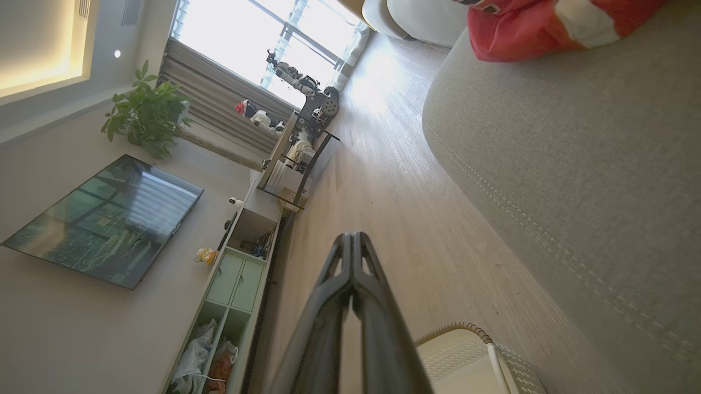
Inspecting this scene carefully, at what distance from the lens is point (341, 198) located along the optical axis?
1.700 metres

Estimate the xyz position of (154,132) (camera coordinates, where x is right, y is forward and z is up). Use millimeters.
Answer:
(-2005, 2773, 658)

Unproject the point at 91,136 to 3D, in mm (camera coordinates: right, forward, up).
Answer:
(-2503, 2580, 580)

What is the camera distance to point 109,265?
171.8 centimetres

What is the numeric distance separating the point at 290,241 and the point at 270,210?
12.88 inches

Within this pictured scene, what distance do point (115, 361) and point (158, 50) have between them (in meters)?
3.541

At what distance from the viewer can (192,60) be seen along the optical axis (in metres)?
3.435

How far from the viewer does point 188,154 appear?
299.9 centimetres

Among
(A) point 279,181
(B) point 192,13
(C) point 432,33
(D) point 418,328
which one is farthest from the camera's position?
(B) point 192,13

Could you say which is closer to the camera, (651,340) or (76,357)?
(651,340)

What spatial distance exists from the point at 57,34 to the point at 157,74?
3.489ft

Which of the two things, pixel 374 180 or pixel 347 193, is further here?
pixel 347 193

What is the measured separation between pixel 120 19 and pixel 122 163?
1.848m

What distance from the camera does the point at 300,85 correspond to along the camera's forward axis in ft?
10.542

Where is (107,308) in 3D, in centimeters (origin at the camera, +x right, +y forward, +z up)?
(-144.2, 158.0, -67.1)

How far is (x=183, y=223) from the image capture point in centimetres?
230.7

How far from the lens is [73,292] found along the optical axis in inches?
60.93

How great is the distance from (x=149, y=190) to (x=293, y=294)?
1637 mm

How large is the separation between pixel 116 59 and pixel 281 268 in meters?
3.194

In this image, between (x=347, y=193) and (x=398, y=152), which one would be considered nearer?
(x=398, y=152)

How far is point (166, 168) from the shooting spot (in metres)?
2.690

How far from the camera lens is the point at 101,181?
214.3 cm

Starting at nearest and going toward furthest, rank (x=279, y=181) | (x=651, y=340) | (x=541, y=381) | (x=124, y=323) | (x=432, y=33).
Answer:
1. (x=651, y=340)
2. (x=541, y=381)
3. (x=432, y=33)
4. (x=124, y=323)
5. (x=279, y=181)
